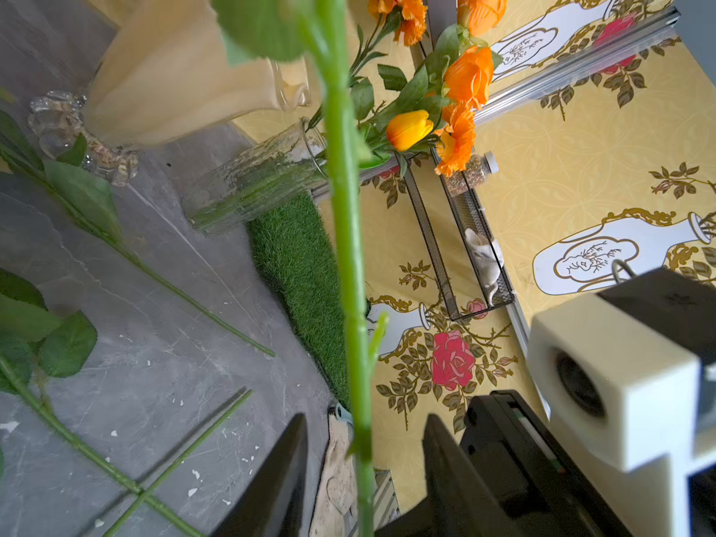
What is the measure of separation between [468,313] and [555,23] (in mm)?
611

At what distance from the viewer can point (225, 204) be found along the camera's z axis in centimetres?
39.5

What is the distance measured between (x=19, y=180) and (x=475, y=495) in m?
0.374

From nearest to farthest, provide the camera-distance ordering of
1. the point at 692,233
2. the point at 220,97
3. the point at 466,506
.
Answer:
1. the point at 466,506
2. the point at 220,97
3. the point at 692,233

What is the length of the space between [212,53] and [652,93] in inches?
36.66

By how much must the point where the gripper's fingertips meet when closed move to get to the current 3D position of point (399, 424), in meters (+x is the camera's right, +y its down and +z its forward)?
(0.102, 0.311, 0.650)

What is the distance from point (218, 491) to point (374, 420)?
1.654 feet

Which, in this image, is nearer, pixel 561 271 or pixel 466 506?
pixel 466 506

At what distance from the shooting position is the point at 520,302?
699mm

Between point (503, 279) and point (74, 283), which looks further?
point (503, 279)

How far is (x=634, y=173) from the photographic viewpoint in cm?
65.7

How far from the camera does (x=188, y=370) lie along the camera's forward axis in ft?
1.101

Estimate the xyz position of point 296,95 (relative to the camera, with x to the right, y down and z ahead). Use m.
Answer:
(-0.052, -0.136, 0.249)

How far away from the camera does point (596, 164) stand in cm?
68.6

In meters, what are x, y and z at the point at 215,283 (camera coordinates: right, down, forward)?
(-0.196, 0.018, 0.414)

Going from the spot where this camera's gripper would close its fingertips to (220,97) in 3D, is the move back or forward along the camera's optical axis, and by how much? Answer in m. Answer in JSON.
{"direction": "forward", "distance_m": 0.146}

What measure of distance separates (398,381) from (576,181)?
2.037ft

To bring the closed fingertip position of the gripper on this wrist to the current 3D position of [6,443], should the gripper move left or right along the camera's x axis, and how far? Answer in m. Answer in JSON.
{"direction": "left", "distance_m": 0.231}

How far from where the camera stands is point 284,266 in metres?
0.529

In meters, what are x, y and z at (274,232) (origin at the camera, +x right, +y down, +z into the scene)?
(-0.146, -0.060, 0.528)

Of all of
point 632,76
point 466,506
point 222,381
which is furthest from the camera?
point 632,76

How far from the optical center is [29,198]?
252 mm

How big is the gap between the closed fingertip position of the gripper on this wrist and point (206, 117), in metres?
0.275

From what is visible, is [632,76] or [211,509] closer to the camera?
[211,509]

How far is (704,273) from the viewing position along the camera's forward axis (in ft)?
1.942

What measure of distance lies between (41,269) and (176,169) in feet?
0.690

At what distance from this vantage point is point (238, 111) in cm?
25.6
